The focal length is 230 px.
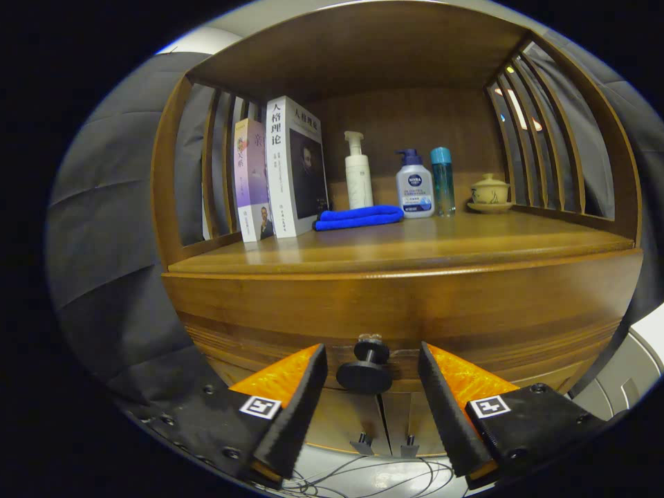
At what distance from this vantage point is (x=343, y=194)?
483 mm

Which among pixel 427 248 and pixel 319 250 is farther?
pixel 319 250

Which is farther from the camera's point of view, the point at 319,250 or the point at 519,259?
the point at 319,250

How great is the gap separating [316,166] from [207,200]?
0.692 ft

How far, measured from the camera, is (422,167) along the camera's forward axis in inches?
13.08

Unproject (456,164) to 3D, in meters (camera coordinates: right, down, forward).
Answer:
(0.252, -0.211, 0.398)

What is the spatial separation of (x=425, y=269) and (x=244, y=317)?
16.4cm

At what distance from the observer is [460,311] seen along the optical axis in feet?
0.42

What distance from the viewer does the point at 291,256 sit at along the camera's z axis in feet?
0.65

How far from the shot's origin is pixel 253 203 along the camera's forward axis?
33.5cm

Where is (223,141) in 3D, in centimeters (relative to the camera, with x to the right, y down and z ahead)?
(-21.3, -22.4, 33.8)

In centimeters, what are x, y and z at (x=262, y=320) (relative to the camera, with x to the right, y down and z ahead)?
(-6.3, 7.0, 18.3)

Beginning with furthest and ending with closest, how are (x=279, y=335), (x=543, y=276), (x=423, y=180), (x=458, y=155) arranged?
(x=458, y=155)
(x=423, y=180)
(x=279, y=335)
(x=543, y=276)

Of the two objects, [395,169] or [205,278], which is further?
[395,169]

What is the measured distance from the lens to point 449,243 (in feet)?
0.53

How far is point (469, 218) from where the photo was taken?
29.1cm

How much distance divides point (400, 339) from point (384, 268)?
0.06 meters

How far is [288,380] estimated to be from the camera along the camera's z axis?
9.2 cm

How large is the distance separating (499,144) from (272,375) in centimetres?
57.7

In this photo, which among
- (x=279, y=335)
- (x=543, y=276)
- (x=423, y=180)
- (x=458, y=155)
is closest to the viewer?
(x=543, y=276)

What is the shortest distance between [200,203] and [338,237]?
72.5 cm

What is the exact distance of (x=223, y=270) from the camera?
0.647 feet

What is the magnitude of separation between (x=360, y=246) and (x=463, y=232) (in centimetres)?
10.7
